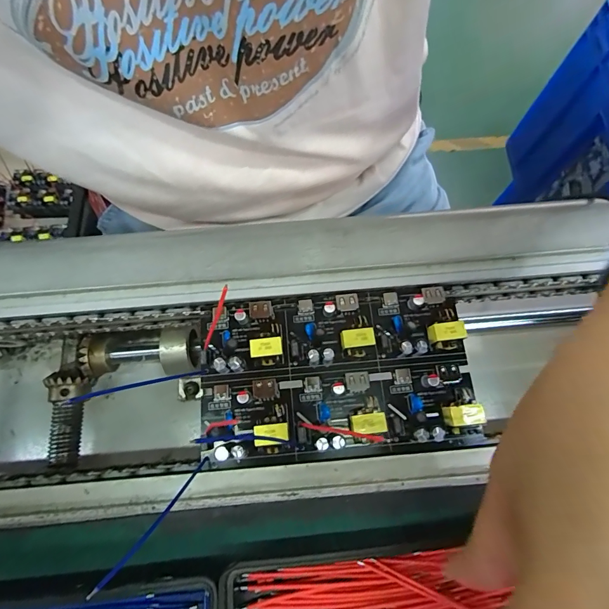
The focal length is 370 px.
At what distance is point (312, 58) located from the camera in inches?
7.44

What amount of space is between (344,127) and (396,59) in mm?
50

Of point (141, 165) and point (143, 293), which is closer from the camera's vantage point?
point (143, 293)

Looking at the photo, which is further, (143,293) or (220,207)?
(220,207)

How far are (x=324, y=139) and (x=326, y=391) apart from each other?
170 millimetres

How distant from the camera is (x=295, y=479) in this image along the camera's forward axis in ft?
0.631

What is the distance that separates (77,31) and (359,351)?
0.667 ft

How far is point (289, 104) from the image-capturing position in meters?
0.212

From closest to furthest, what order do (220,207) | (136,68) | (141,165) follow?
1. (136,68)
2. (141,165)
3. (220,207)

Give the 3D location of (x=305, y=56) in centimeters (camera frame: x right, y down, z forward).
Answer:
(0.0, -12.6, 18.6)

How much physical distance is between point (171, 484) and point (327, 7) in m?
0.244

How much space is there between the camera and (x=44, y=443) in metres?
0.299

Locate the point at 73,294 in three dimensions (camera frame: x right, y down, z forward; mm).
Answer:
(-138, -6, 219)

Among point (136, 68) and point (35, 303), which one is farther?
point (35, 303)

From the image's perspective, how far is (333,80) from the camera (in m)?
0.211

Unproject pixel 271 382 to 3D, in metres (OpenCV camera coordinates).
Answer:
(-0.018, 0.044, 0.207)

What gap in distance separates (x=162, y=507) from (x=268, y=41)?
233 millimetres

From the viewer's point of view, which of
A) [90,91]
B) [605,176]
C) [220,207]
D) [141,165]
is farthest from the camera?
[605,176]

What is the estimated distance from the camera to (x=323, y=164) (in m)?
0.279

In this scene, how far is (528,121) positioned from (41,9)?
795 millimetres

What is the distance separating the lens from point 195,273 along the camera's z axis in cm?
22.0

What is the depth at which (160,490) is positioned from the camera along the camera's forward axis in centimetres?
19.0

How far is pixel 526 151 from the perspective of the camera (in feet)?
2.323
